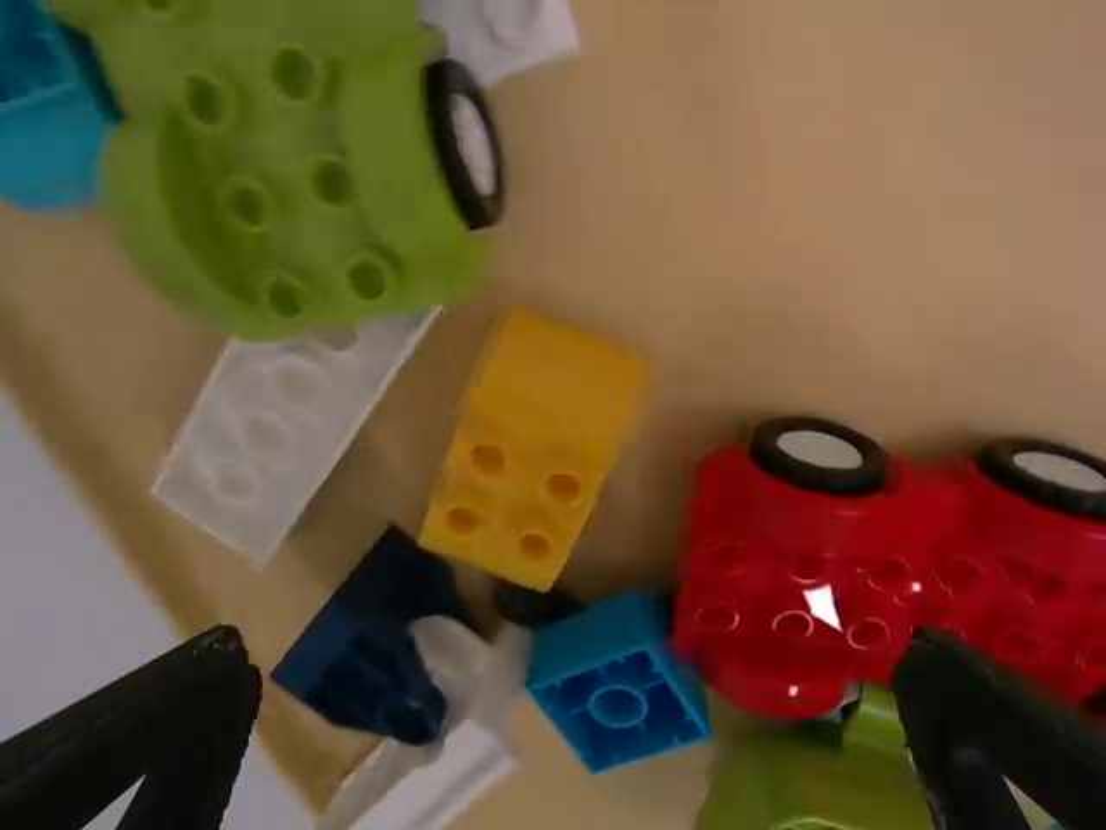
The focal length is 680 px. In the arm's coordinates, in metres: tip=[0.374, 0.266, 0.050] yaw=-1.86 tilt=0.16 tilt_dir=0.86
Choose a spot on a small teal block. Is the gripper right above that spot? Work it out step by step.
Small teal block: pixel (617, 683)
Spot straight below the gripper: (606, 498)
Gap right in the image ≈ 0.003 m
Gap up in the image ≈ -0.043 m
Image right, in the arm's axes = (cos(yaw), sin(yaw)) = (cos(-1.86), sin(-1.86)) = (-0.285, -0.958)
Image up, in the arm's axes = (-sin(yaw), cos(yaw)) = (0.958, -0.285)
Move = gap right × image right + gap up × image up = 0.003 × (-0.285, -0.958) + (-0.043) × (0.958, -0.285) = (-0.042, 0.009) m
Target = tip + move = (0.374, 0.266) + (-0.042, 0.009) = (0.332, 0.275) m
Distance to move = √((-0.042)² + 0.009²) = 0.043 m
Lined up (within 0.02 m)? 0.043 ≥ 0.02, so no
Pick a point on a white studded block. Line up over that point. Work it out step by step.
White studded block: pixel (286, 424)
Spot straight below the gripper: (606, 498)
Gap right in the image ≈ -0.072 m
Gap up in the image ≈ 0.011 m
Image right, in the arm's axes = (cos(yaw), sin(yaw)) = (cos(-1.86), sin(-1.86)) = (-0.285, -0.958)
Image up, in the arm's axes = (-sin(yaw), cos(yaw)) = (0.958, -0.285)
Move = gap right × image right + gap up × image up = -0.072 × (-0.285, -0.958) + 0.011 × (0.958, -0.285) = (0.031, 0.066) m
Target = tip + move = (0.374, 0.266) + (0.031, 0.066) = (0.405, 0.332) m
Distance to move = √(0.031² + 0.066²) = 0.073 m
Lined up to begin with (within 0.02 m)? 0.073 ≥ 0.02, so no
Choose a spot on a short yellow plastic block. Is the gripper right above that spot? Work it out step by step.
Short yellow plastic block: pixel (540, 434)
Spot straight below the gripper: (606, 498)
Gap right in the image ≈ -0.013 m
Gap up in the image ≈ 0.014 m
Image right, in the arm's axes = (cos(yaw), sin(yaw)) = (cos(-1.86), sin(-1.86)) = (-0.285, -0.958)
Image up, in the arm's axes = (-sin(yaw), cos(yaw)) = (0.958, -0.285)
Move = gap right × image right + gap up × image up = -0.013 × (-0.285, -0.958) + 0.014 × (0.958, -0.285) = (0.017, 0.008) m
Target = tip + move = (0.374, 0.266) + (0.017, 0.008) = (0.391, 0.274) m
Distance to move = √(0.017² + 0.008²) = 0.019 m
Lined up (within 0.02 m)? 0.019 < 0.02, so yes
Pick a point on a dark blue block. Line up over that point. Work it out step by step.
Dark blue block: pixel (372, 642)
Spot straight below the gripper: (606, 498)
Gap right in the image ≈ -0.049 m
Gap up in the image ≈ -0.034 m
Image right, in the arm's axes = (cos(yaw), sin(yaw)) = (cos(-1.86), sin(-1.86)) = (-0.285, -0.958)
Image up, in the arm's axes = (-sin(yaw), cos(yaw)) = (0.958, -0.285)
Move = gap right × image right + gap up × image up = -0.049 × (-0.285, -0.958) + (-0.034) × (0.958, -0.285) = (-0.019, 0.057) m
Target = tip + move = (0.374, 0.266) + (-0.019, 0.057) = (0.355, 0.323) m
Distance to move = √((-0.019)² + 0.057²) = 0.060 m
Lined up to begin with (within 0.02 m)? 0.060 ≥ 0.02, so no
